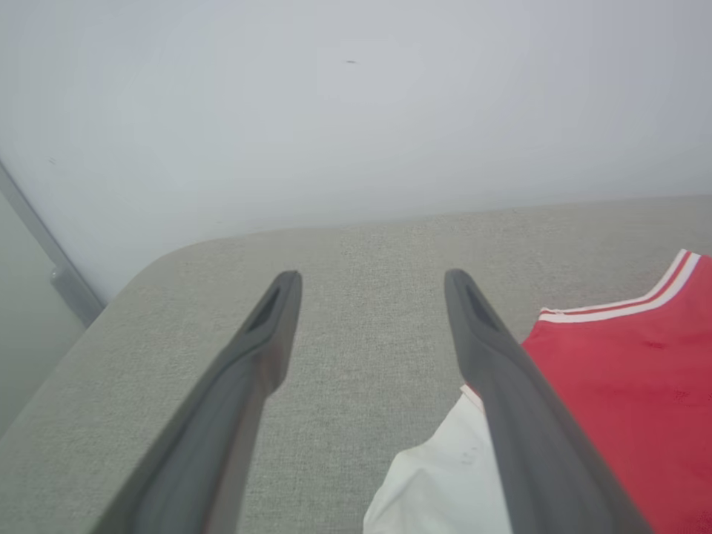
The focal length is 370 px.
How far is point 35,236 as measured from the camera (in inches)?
26.76

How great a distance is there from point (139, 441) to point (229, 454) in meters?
0.249

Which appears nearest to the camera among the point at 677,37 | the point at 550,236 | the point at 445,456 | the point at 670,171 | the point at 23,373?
the point at 445,456

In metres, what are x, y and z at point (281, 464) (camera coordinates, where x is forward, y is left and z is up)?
(0.227, 0.046, -0.121)

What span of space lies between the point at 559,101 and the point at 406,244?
1.063 ft

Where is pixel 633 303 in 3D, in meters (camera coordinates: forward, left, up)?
(0.263, -0.216, -0.029)

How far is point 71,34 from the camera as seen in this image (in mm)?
486

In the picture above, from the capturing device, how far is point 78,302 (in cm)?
76.6

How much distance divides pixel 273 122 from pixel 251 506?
483 millimetres

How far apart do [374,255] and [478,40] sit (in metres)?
0.322

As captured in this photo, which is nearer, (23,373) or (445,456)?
(445,456)

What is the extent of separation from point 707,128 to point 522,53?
12.48 inches

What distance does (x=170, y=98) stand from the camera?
53.0cm

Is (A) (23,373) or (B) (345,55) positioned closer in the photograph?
(B) (345,55)

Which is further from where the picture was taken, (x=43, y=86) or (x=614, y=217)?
(x=43, y=86)

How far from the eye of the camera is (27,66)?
1.696 ft

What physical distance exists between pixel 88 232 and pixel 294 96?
485 millimetres

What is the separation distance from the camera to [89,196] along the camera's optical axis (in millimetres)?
650

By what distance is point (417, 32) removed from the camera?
1.472 ft

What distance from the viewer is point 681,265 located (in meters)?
0.273

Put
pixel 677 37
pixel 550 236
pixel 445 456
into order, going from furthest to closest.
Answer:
1. pixel 677 37
2. pixel 550 236
3. pixel 445 456

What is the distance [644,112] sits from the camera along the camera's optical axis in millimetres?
475

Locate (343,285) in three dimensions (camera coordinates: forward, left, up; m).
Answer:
(0.350, 0.012, -0.017)
